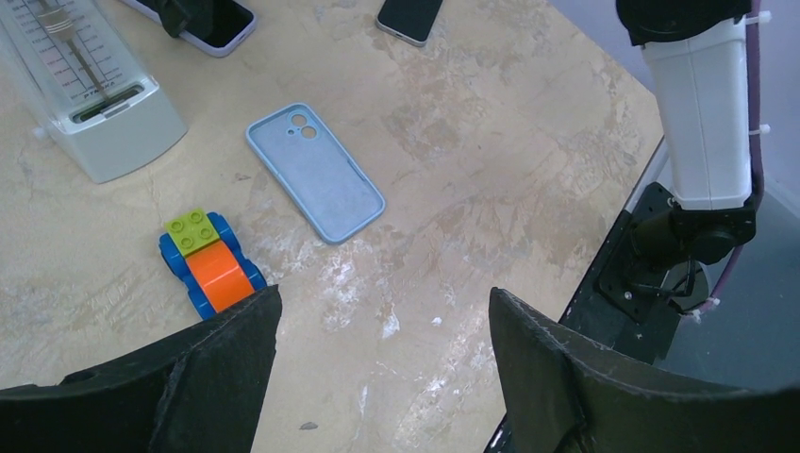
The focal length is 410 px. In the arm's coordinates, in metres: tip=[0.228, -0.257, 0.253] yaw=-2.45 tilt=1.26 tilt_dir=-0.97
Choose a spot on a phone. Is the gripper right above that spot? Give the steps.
Phone: at (219, 22)
Going straight down, the gripper lands at: (325, 359)
Offset right in the image ≈ -0.144 m
Offset up in the image ≈ 0.349 m
Image right, in the arm's axes = (cos(yaw), sin(yaw)) = (cos(-2.45), sin(-2.45)) = (-0.770, -0.638)
Image up, in the arm's axes = (-sin(yaw), cos(yaw)) = (0.638, -0.770)
Move = offset right × image right + offset up × image up = -0.144 × (-0.770, -0.638) + 0.349 × (0.638, -0.770) = (0.334, -0.177) m
Goal = tip + move = (0.228, -0.257) + (0.334, -0.177) = (0.562, -0.434) m
Length of the move = √(0.334² + (-0.177)²) = 0.378 m
Lined up (within 0.02 m)? 0.378 ≥ 0.02, so no
